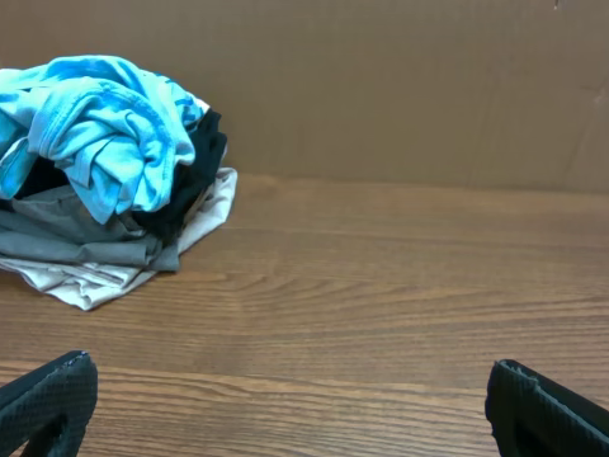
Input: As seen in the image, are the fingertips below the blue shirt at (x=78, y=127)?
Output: Yes.
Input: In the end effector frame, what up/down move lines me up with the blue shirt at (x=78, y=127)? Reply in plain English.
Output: A correction of 0.003 meters up.
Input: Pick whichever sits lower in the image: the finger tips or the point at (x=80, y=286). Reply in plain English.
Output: In the image, the finger tips appear lower than the point at (x=80, y=286).
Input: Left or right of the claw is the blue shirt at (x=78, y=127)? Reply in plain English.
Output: Should be left.
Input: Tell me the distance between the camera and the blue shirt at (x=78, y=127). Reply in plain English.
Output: That's 0.320 meters.
